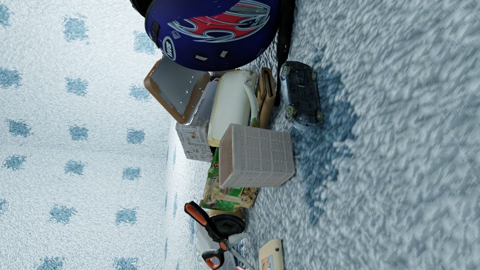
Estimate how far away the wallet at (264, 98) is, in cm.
68.7
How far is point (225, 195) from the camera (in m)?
0.705
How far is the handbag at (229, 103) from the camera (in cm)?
68.7
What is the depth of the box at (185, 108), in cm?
80.8
